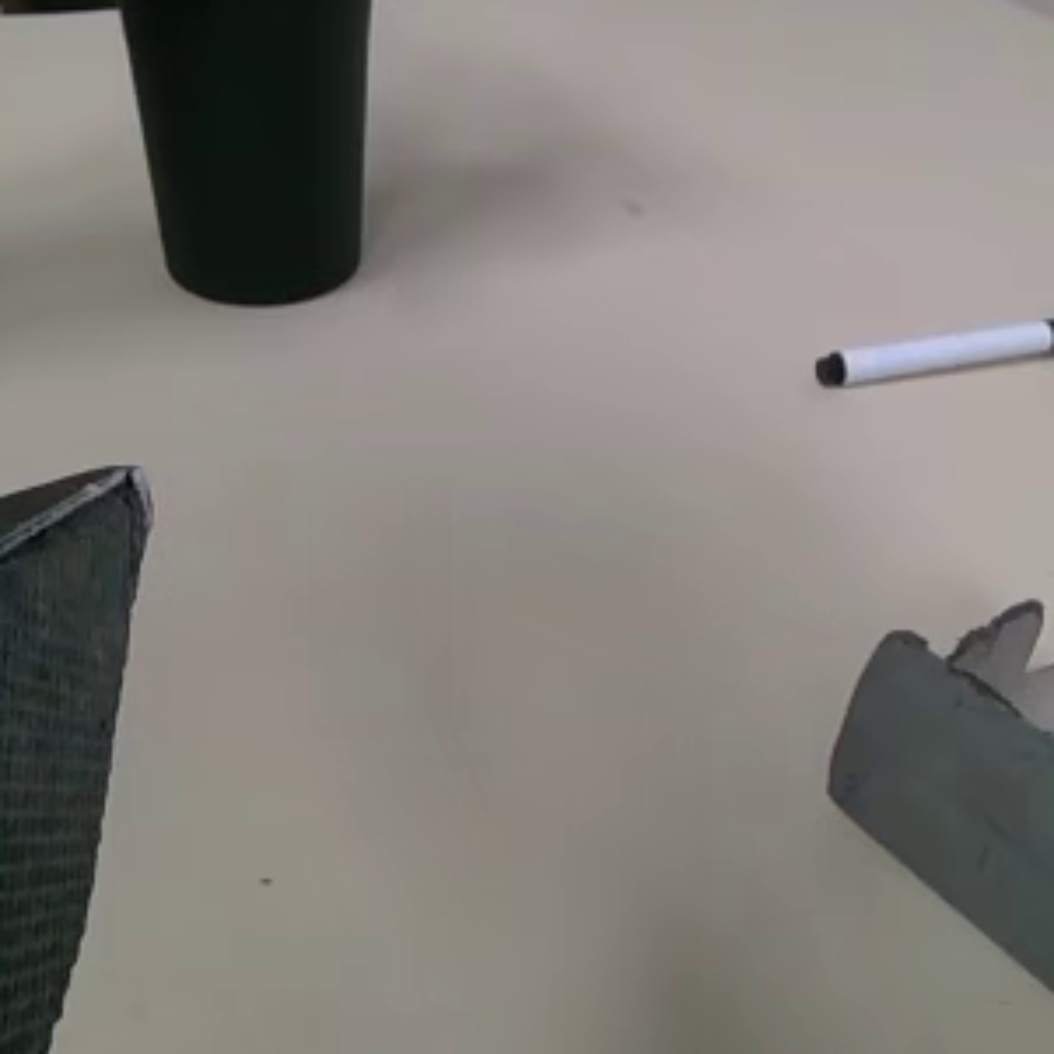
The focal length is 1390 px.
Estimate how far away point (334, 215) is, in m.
0.39
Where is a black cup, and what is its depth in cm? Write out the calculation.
Pixel: (285, 183)
Edges: (134, 85), (365, 85)
Span in pixels = 365 - 134 = 231 px
True span ≈ 6.0 cm
Distance = focal length * true span / span in pixels = 1390 * 6.0 / 231 = 36.1 cm
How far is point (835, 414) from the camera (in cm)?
35.5
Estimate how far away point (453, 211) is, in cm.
45.6
